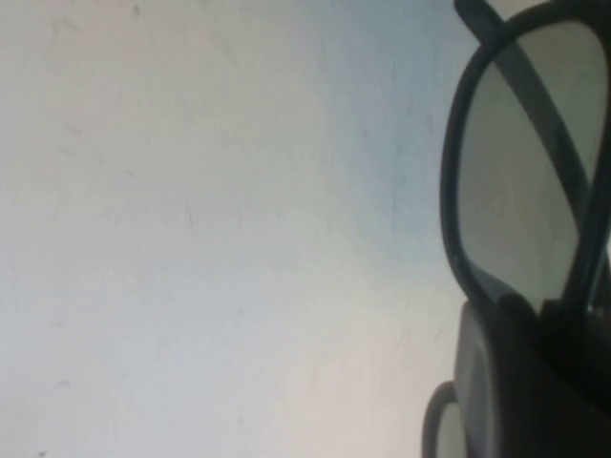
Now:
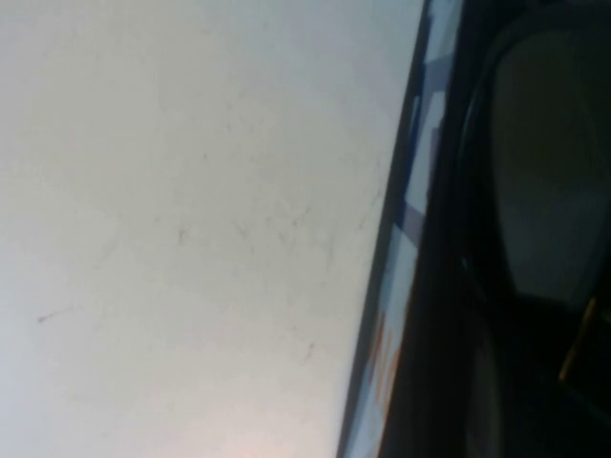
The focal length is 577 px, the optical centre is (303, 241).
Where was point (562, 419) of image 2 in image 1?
on the gripper
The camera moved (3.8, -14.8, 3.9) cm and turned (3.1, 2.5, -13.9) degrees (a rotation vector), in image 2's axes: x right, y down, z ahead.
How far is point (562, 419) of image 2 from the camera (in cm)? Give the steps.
Match in image 1: it moves with the camera, so can't triangulate
Depth by eye ≈ 6.9 cm
